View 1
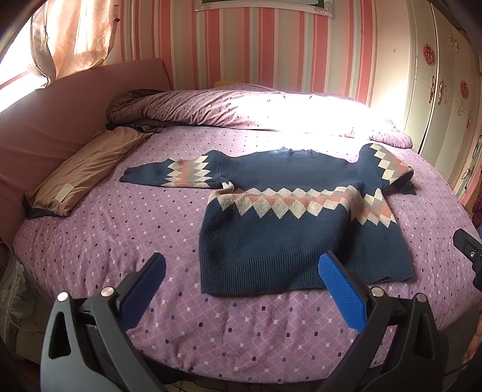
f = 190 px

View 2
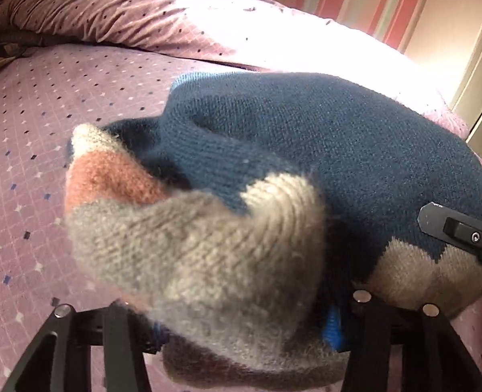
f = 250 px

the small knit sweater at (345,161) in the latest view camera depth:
5 inches
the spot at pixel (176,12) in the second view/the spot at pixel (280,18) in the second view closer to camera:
the spot at pixel (176,12) in the second view
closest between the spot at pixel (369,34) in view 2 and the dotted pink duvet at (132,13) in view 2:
the dotted pink duvet at (132,13) in view 2
